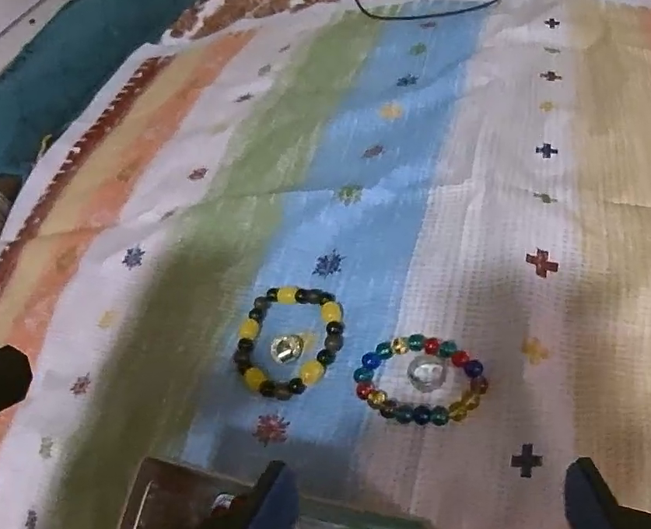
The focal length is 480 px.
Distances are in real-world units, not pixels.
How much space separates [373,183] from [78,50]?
73.1 cm

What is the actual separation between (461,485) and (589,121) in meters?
0.290

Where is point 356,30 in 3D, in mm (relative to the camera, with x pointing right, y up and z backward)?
(24, 300, -561)

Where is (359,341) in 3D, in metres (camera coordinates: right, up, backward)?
(0.020, -0.044, -0.274)

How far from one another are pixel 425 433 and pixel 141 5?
0.961 m

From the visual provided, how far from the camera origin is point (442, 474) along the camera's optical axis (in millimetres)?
207

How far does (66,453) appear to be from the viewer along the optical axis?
0.982 feet

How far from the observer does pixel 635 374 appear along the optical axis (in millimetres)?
198

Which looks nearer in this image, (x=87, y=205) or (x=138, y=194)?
(x=138, y=194)

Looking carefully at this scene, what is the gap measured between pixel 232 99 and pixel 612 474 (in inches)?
20.70

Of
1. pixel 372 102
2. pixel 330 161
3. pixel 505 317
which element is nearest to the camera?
pixel 505 317

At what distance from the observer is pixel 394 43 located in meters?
0.502

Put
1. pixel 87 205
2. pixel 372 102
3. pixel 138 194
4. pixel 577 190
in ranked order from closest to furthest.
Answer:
1. pixel 577 190
2. pixel 372 102
3. pixel 138 194
4. pixel 87 205

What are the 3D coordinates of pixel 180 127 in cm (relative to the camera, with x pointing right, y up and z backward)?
(-18.1, 16.9, -54.8)

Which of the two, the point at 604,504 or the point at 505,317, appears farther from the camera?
the point at 505,317

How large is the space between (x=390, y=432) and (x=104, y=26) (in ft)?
3.007

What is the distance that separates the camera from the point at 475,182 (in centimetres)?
31.7

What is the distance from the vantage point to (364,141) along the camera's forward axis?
1.293ft

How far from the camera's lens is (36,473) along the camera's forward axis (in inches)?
11.78

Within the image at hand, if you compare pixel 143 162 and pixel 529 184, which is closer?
pixel 529 184

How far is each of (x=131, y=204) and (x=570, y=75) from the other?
442 mm

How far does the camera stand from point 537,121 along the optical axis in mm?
342

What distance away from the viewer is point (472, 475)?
201 millimetres
